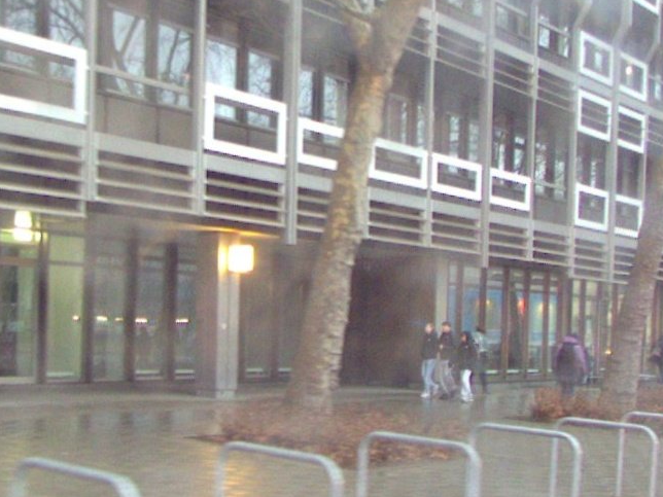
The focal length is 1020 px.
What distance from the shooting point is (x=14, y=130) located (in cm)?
1435

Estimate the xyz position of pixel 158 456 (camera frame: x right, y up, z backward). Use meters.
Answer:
(-1.86, -2.17, -10.88)

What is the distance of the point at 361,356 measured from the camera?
2701 centimetres

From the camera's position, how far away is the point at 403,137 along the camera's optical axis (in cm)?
2706

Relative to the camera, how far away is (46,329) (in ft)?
64.5

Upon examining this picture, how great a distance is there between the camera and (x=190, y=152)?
17.3m

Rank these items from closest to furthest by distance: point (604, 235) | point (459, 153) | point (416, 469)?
point (416, 469) < point (459, 153) < point (604, 235)

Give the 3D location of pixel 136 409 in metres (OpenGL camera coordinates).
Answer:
(-3.04, -2.42, -15.77)

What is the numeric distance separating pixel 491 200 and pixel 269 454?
14772mm

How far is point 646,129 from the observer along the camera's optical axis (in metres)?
33.8

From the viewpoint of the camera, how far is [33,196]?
15839mm

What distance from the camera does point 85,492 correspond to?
857 cm

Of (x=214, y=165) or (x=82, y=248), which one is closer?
(x=214, y=165)

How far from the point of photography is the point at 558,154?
31.6 m

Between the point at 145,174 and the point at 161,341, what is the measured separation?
30.8 ft

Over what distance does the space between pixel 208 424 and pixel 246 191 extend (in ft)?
25.6

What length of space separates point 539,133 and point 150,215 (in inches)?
606

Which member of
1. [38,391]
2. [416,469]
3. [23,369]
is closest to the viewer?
[416,469]

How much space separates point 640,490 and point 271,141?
11.4 m

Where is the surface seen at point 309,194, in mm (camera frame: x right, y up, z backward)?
(-465, 971, -19903)

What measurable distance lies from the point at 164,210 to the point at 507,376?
44.2ft

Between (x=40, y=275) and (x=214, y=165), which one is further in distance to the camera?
(x=40, y=275)

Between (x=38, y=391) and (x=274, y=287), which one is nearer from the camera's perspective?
(x=38, y=391)
